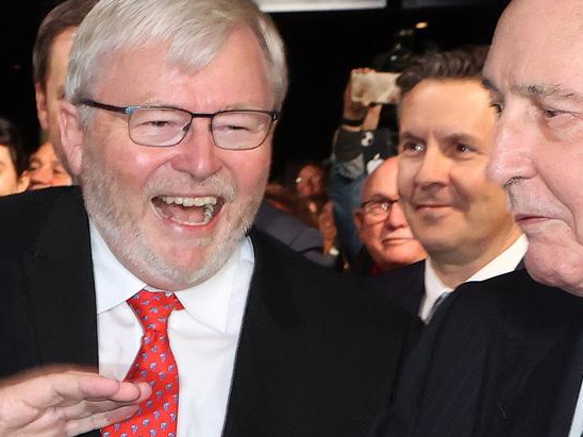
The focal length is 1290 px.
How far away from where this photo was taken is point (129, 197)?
241 centimetres

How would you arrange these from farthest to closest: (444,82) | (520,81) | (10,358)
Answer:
1. (444,82)
2. (10,358)
3. (520,81)

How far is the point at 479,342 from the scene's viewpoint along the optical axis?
1.98 meters

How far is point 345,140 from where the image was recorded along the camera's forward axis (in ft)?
18.3

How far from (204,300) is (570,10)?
91cm

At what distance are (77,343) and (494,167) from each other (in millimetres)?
840

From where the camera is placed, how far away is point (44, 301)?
228 centimetres

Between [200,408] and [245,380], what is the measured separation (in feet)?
0.32

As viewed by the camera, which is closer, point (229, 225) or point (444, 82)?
point (229, 225)

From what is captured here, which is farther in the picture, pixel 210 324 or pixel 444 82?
pixel 444 82

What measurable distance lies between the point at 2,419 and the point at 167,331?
47cm

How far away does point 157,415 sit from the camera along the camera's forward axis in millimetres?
2219

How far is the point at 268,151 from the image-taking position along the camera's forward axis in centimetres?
248

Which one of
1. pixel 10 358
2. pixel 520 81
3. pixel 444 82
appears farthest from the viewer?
pixel 444 82

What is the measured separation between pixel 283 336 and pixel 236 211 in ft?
0.87

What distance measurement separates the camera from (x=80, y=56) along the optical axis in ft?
8.13

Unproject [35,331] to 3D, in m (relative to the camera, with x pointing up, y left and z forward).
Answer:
(-0.20, 0.45, 2.26)

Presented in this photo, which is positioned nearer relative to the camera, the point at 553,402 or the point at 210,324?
the point at 553,402

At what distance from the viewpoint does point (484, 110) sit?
341cm

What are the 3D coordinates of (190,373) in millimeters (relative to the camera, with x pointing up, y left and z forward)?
(-278, 180, 2299)

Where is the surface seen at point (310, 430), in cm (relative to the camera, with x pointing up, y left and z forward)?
(-37, -3, 228)

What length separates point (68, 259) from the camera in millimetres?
2356

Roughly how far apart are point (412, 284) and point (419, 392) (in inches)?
58.9
